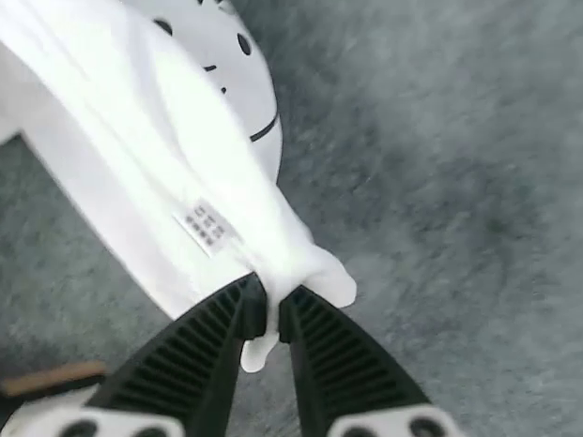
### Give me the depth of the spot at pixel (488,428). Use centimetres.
31.3 centimetres.

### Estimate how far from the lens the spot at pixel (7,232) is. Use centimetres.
I'd estimate 24.2 centimetres.

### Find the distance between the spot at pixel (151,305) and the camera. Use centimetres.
Close to 26.2 centimetres.

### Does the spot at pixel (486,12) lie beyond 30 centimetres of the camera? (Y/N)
N

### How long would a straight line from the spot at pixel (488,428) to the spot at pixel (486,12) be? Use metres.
approx 0.285 metres

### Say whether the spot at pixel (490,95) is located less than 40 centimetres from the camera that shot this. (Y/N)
Y

